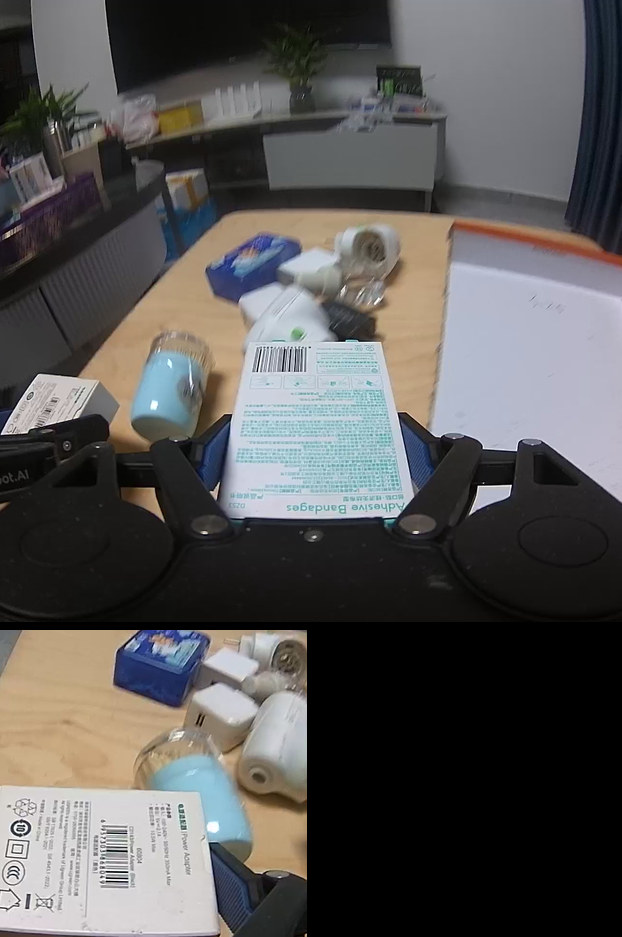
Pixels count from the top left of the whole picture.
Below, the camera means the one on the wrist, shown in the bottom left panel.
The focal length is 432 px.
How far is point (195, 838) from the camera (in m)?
0.133
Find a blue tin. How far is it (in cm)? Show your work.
Location: (160, 661)
Opposite edges: (122, 646), (196, 673)
Size in pixels = √((196 − 122)² + (673 − 646)²) = 79 px
True size ≈ 6.0 cm
Distance from the camera = focal length × true size ÷ size in pixels = 432 × 6.0 ÷ 79 = 32.8 cm
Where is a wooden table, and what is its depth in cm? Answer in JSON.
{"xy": [55, 684], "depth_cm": 32.5}
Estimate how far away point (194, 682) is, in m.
0.346
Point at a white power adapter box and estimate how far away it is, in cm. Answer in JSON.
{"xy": [98, 857], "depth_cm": 12.9}
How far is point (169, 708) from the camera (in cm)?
32.2
